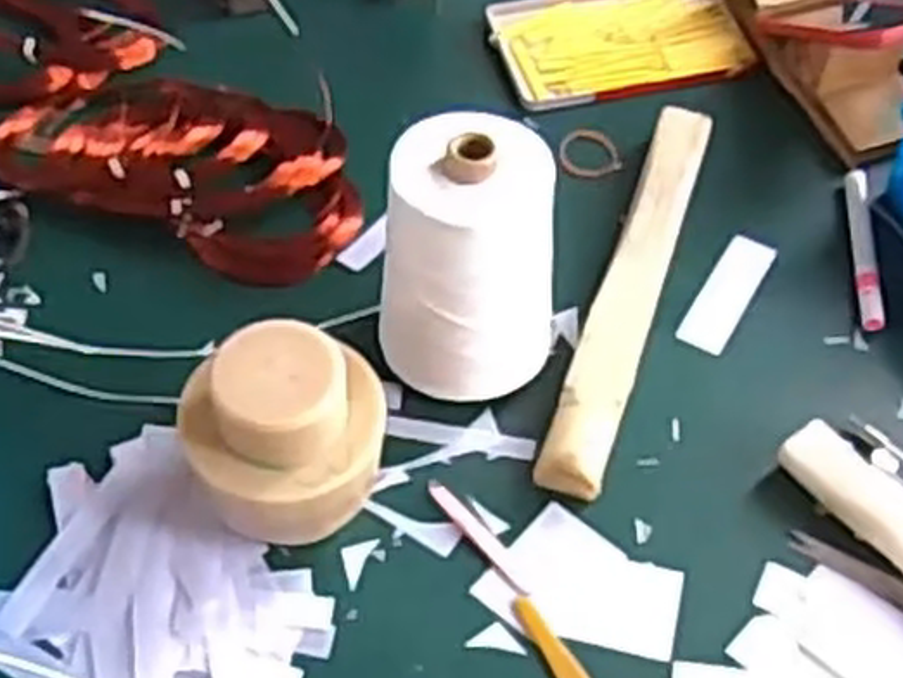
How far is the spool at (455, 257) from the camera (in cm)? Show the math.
Opposite edges: (468, 111), (466, 402)
True span parallel to the image plane ≈ 18.0 cm
Apparent span = √((468 - 466)² + (402 - 111)²) = 291 px
Focal length ≈ 1250 px
Distance = focal length × true span / apparent span = 1250 × 18.0 / 291 = 77.3 cm
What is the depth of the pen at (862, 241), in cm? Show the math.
Opposite edges: (853, 169), (873, 334)
True span parallel to the image plane ≈ 12.0 cm
Apparent span = √((873 - 853)² + (334 - 169)²) = 166 px
Distance = focal length × true span / apparent span = 1250 × 12.0 / 166 = 90.4 cm
